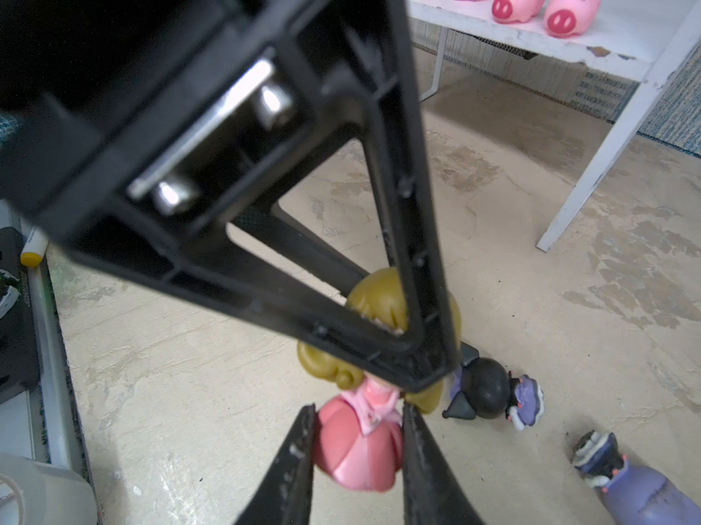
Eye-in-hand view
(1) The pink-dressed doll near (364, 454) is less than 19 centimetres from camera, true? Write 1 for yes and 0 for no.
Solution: 1
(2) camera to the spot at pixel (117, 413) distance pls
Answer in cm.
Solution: 22.5 centimetres
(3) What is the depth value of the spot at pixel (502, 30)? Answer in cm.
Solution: 21.9 centimetres
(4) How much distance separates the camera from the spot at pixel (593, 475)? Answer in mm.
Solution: 179 millimetres
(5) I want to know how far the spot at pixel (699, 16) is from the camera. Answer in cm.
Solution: 15.1 centimetres
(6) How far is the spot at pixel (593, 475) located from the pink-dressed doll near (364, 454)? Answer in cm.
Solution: 19.2 centimetres
